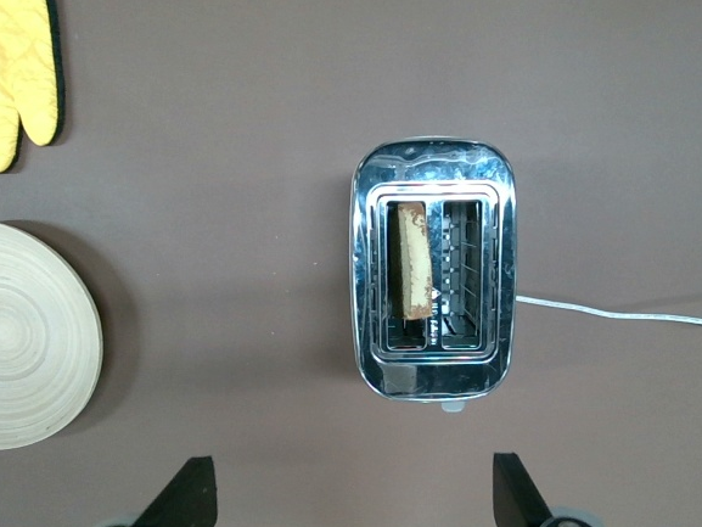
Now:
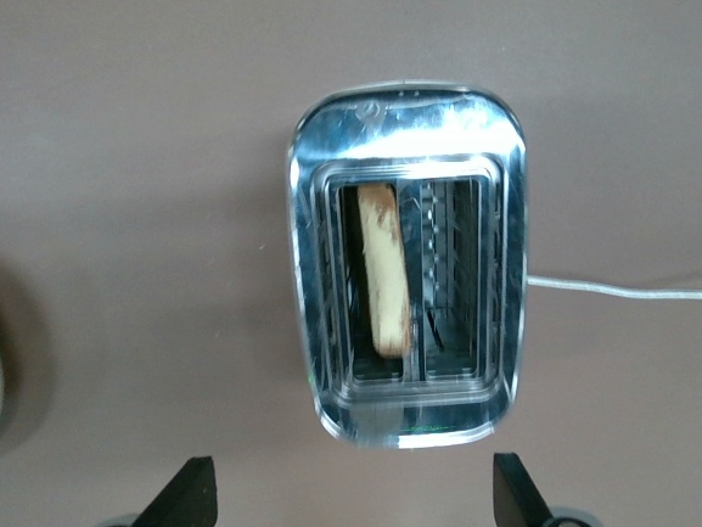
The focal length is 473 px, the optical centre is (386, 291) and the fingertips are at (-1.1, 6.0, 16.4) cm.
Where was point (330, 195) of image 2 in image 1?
[380, 207]
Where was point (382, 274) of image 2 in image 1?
[414, 254]
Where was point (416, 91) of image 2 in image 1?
[441, 142]
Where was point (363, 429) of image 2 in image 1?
[393, 383]
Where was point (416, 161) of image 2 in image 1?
[440, 187]
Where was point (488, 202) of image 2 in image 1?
[489, 217]
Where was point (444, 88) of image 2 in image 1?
[460, 140]
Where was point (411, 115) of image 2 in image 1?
[437, 156]
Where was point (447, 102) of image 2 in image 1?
[461, 149]
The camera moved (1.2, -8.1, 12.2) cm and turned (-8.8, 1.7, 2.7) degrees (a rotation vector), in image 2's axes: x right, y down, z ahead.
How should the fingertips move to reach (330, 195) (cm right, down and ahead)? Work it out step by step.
Match in image 1: (380, 207)
Lens distortion: small
Corrected for the turn = (380, 207) rotated by (8.8, -1.7, -2.7) degrees = (360, 130)
Shift in y = 130 − 195 = -65 px
Pixels from centre = 130 − 291 = -161 px
Depth = (focal length × move down − pixels from centre × move ahead) ÷ shift = (473 × (-8.1) − (-161) × 12.2) ÷ (-65) = (-3831.3 − (-1964.2)) ÷ (-65) = -1867.1 ÷ (-65) = 28.7 cm
Right of the camera = (x − centre x) × depth ÷ focal length = (330 − 386) × 28.7 ÷ 473 = -3.4 cm
Down from the camera = (y − centre y) × depth ÷ focal length = (195 − 291) × 28.7 ÷ 473 = -5.8 cm
Offset = (right, down, depth) − fingertips = (-3.4, -5.8, 28.7) − (-1.1, 6.0, 16.4) = (-2.3, -11.8, 12.3) cm
If I closed now, would that point be between the fingertips? no
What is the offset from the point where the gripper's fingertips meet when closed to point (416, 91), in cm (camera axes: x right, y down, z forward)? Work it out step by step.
Match in image 1: (441, 142)
Lens distortion: small
Corrected for the turn = (441, 142) rotated by (8.8, -1.7, -2.7) degrees = (421, 56)
Shift in y = 56 − 91 = -35 px
Pixels from centre = 56 − 291 = -235 px
Depth = (focal length × move down − pixels from centre × move ahead) ÷ shift = (473 × (-8.1) − (-235) × 12.2) ÷ (-35) = (-3831.3 − (-2867)) ÷ (-35) = -964.3 ÷ (-35) = 27.6 cm
Right of the camera = (x − centre x) × depth ÷ focal length = (416 − 386) × 27.6 ÷ 473 = 1.8 cm
Down from the camera = (y − centre y) × depth ÷ focal length = (91 − 291) × 27.6 ÷ 473 = -11.7 cm
Offset = (right, down, depth) − fingertips = (1.8, -11.7, 27.6) − (-1.1, 6.0, 16.4) = (2.9, -17.7, 11.2) cm
If I closed now, would that point be between the fingertips? no
